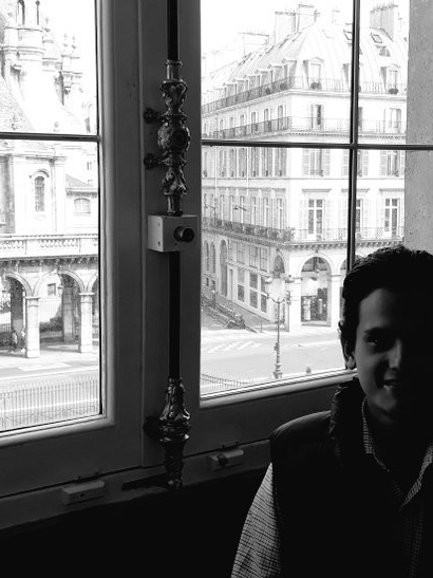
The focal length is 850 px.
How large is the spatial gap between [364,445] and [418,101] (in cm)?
98

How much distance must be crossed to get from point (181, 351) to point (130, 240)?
231 mm

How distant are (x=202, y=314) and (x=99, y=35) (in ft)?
1.77

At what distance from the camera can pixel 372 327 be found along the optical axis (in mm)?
1239

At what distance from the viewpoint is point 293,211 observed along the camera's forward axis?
177cm

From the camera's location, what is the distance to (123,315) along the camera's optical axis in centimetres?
152

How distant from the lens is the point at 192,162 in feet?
5.14

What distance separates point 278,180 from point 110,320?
467 mm

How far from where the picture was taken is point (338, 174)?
1815 mm

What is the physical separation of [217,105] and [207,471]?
0.69m

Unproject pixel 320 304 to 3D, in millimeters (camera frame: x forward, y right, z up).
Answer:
(1840, 226, -34)

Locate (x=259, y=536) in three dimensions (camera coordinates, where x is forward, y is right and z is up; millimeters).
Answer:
(1274, 64, -368)

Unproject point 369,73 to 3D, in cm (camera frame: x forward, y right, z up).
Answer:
(183, 33, 47)

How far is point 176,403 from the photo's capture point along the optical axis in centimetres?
153

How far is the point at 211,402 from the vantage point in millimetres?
1645

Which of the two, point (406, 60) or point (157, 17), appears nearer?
point (157, 17)

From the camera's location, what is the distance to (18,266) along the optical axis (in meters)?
1.45

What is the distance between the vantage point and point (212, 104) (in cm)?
160

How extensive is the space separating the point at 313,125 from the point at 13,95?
634 mm

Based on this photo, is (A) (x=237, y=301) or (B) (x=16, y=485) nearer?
(B) (x=16, y=485)

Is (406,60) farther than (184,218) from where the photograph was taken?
Yes
